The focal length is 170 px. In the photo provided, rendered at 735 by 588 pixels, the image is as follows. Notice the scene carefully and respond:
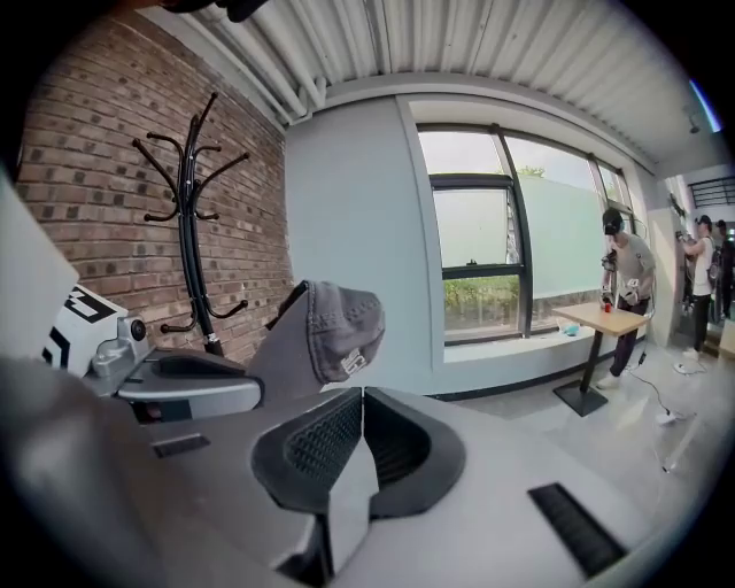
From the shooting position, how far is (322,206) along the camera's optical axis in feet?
4.098

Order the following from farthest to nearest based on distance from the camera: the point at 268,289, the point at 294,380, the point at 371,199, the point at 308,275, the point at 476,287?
1. the point at 476,287
2. the point at 308,275
3. the point at 371,199
4. the point at 268,289
5. the point at 294,380

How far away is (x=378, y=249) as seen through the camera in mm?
1238

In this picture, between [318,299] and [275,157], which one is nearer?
[318,299]

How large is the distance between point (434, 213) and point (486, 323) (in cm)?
123.4

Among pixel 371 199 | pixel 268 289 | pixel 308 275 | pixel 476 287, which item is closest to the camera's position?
pixel 268 289

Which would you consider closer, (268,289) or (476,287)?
(268,289)

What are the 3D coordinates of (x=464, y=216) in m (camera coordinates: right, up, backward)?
(0.937, 0.775, -1.440)

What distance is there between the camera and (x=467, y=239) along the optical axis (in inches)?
58.13

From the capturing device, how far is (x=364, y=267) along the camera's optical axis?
127.0cm

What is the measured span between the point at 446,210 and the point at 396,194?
23.78 inches

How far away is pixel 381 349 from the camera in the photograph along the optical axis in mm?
1342

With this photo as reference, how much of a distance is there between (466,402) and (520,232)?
1.676 m

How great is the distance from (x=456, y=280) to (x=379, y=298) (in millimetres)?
833

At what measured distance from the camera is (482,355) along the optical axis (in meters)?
1.268

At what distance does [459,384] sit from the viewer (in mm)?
1274

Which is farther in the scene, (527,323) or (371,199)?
(527,323)

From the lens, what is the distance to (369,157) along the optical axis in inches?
45.15

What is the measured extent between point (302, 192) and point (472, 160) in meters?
1.682

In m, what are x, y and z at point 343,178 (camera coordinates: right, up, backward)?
(-0.172, 0.930, -1.196)

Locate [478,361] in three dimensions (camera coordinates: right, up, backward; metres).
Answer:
(0.914, -0.517, -1.228)

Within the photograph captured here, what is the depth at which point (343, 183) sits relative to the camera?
1.202m

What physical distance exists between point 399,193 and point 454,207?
65.7 centimetres
